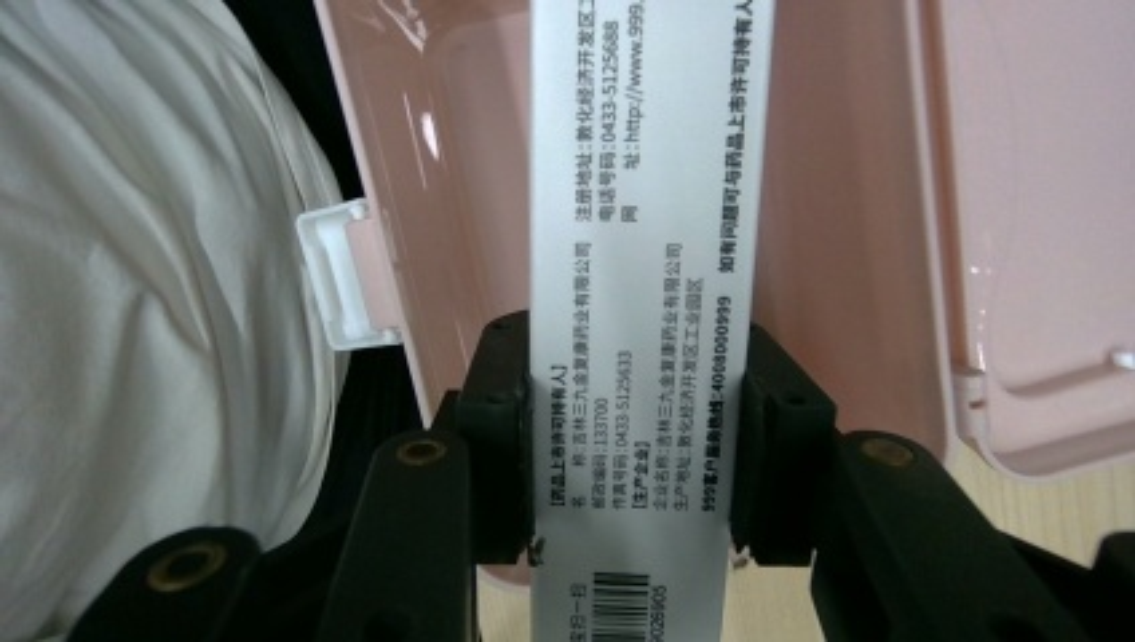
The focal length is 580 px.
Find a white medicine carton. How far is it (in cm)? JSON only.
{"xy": [630, 201], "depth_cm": 7.7}
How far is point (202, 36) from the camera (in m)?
0.303
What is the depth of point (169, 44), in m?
0.290
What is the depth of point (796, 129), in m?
0.236
